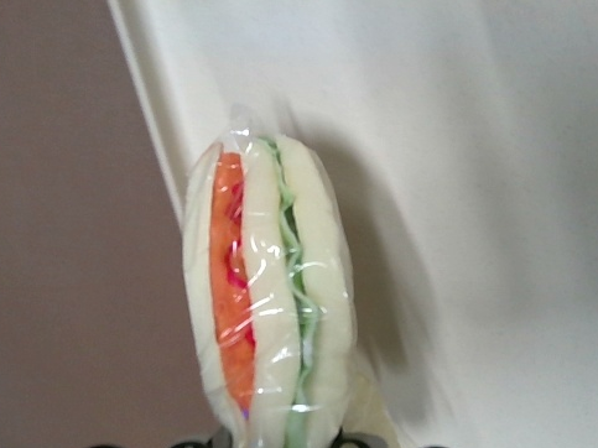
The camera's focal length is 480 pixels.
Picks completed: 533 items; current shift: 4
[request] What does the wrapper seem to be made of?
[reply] Clear plastic film
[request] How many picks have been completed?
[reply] 533 items have been picked.
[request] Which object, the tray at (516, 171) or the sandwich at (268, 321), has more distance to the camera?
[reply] The tray
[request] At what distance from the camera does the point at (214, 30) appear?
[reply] 19.3 cm
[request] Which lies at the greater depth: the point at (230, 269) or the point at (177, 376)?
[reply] The point at (177, 376)
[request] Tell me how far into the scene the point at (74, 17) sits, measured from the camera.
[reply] 21.4 cm
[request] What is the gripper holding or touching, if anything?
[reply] A wrapped sandwich, or a toy one
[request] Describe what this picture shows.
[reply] A sandwich-like item with orange and green fillings, in a clear wrapper, is seen at the gripper above a pale surface, with a brown area to the left.
